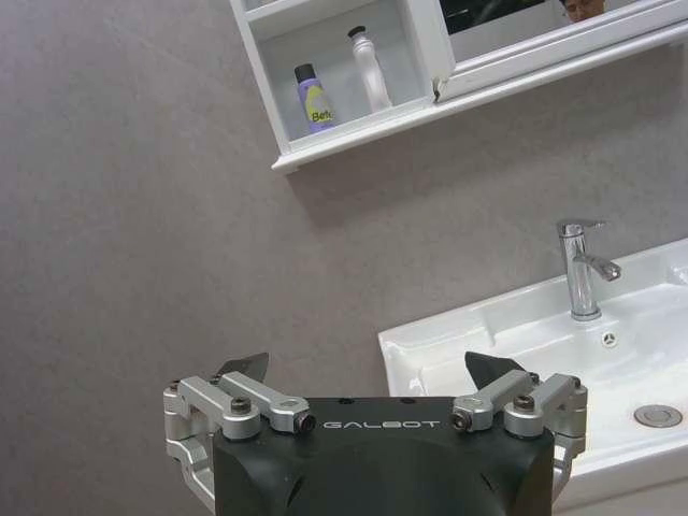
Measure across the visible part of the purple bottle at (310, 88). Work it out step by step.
Real size ≈ 8.4 cm
Edges: (304, 65), (323, 129)
Apparent size = √((323 - 304)² + (129 - 65)²) = 67 px
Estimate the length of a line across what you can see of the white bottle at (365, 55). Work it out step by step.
Real size ≈ 10.6 cm
Edges: (356, 27), (382, 109)
Apparent size = √((382 - 356)² + (109 - 27)²) = 86 px
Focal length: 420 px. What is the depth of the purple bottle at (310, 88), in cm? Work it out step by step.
Depth = focal length × real size / apparent size = 420 × 8.4 / 67 = 52.7 cm
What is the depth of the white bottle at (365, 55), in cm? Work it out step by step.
Depth = focal length × real size / apparent size = 420 × 10.6 / 86 = 51.8 cm
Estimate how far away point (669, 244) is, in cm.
63.7
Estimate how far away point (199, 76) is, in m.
0.582
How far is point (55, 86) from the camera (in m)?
0.578
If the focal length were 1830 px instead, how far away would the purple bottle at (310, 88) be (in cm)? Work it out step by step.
Depth = focal length × real size / apparent size = 1830 × 8.4 / 67 = 229.4 cm
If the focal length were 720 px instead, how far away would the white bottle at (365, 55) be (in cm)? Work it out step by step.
Depth = focal length × real size / apparent size = 720 × 10.6 / 86 = 88.7 cm
